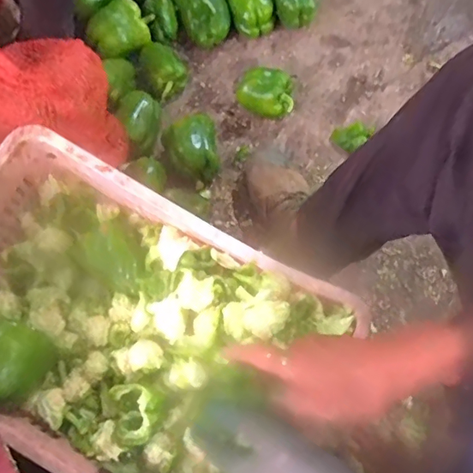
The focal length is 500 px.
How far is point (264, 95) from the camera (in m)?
0.887
